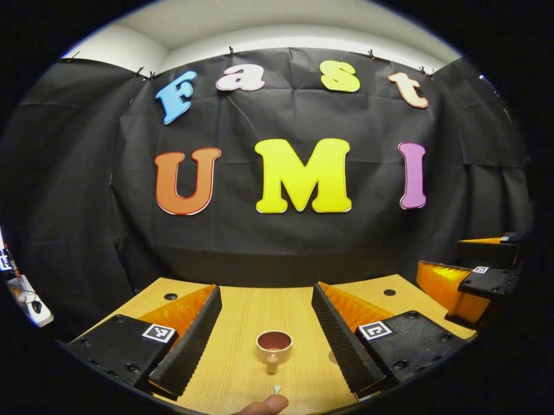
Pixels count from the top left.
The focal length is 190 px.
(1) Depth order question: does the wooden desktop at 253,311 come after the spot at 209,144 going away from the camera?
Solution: no
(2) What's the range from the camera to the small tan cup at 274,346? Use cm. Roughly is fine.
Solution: Depth: 29 cm.
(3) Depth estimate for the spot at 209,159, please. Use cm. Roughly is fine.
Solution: 63 cm, roughly.
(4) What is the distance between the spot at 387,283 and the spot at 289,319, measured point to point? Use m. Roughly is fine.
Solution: That's roughly 0.42 m.
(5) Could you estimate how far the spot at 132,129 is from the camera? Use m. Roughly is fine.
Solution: Somewhere near 0.58 m.
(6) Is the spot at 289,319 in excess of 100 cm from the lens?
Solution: no
